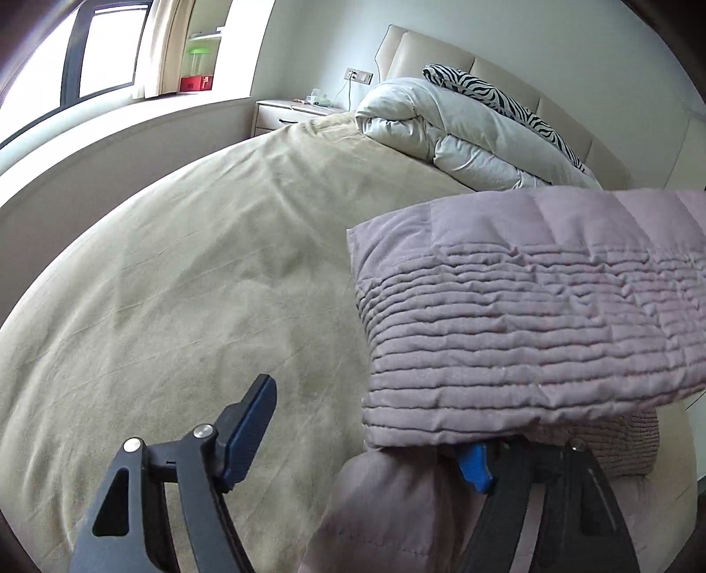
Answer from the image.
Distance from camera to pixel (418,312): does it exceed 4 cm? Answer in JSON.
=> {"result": true}
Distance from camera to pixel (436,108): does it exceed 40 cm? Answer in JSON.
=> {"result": true}
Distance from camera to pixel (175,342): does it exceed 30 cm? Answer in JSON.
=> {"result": false}
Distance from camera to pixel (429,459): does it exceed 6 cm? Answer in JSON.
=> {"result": true}
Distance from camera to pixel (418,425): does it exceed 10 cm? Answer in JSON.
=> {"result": false}
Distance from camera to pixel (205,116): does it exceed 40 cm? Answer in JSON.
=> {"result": true}
